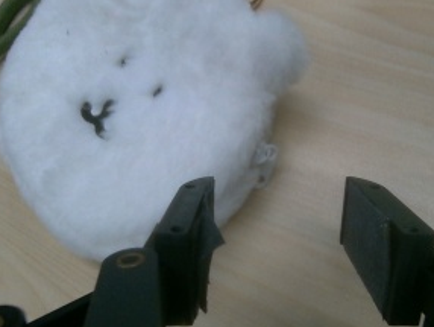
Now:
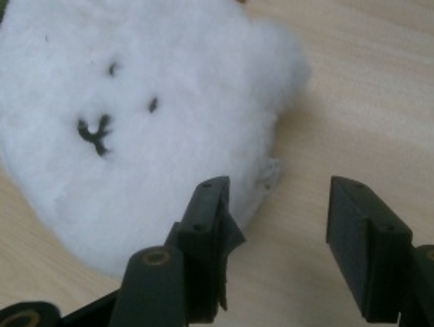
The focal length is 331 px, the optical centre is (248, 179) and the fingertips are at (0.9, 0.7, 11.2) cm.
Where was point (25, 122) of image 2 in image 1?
[30, 101]
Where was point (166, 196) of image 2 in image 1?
[159, 172]
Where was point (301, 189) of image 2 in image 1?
[296, 184]
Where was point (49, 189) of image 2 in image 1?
[39, 162]
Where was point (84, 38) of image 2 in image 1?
[102, 32]
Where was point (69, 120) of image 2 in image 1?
[73, 100]
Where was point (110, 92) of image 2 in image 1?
[118, 78]
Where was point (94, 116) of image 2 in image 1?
[99, 99]
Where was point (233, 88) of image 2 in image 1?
[237, 70]
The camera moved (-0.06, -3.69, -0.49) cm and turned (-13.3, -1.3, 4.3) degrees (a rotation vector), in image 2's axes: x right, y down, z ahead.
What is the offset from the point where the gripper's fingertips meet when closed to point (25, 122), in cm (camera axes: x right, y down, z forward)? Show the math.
Match in image 1: (30, 101)
Lens distortion: small
With the camera's turn undone = (30, 101) rotated by (13.3, 1.3, -4.3) degrees = (15, 34)
Disparity in y = 34 − 122 = -88 px
Pixels from centre = 34 − 179 = -145 px
Depth = (focal length × move down − pixels from centre × move ahead) ÷ disparity = (331 × (-3.69) − (-145) × (-0.49)) ÷ (-88) = (-1221.39 − 71.05) ÷ (-88) = -1292.44 ÷ (-88) = 14.7 cm
Right of the camera = (x − centre x) × depth ÷ focal length = (25 − 248) × 14.7 ÷ 331 = -9.9 cm
Down from the camera = (y − centre y) × depth ÷ focal length = (122 − 179) × 14.7 ÷ 331 = -2.5 cm
Offset = (right, down, depth) − fingertips = (-9.9, -2.5, 14.7) − (0.9, 0.7, 11.2) = (-10.8, -3.2, 3.5) cm
If I closed now, would that point be between the fingertips? no
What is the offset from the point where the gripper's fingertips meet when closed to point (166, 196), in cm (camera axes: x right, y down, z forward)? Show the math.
Match in image 1: (159, 172)
Lens distortion: small
With the camera's turn undone = (159, 172) rotated by (13.3, 1.3, -4.3) degrees = (161, 100)
Disparity in y = 100 − 196 = -96 px
Pixels from centre = 100 − 179 = -79 px
Depth = (focal length × move down − pixels from centre × move ahead) ÷ disparity = (331 × (-3.69) − (-79) × (-0.49)) ÷ (-96) = (-1221.39 − 38.71) ÷ (-96) = -1260.1 ÷ (-96) = 13.1 cm
Right of the camera = (x − centre x) × depth ÷ focal length = (166 − 248) × 13.1 ÷ 331 = -3.2 cm
Down from the camera = (y − centre y) × depth ÷ focal length = (196 − 179) × 13.1 ÷ 331 = 0.7 cm
Offset = (right, down, depth) − fingertips = (-3.2, 0.7, 13.1) − (0.9, 0.7, 11.2) = (-4.1, 0.0, 1.9) cm
If I closed now, would that point be between the fingertips? no
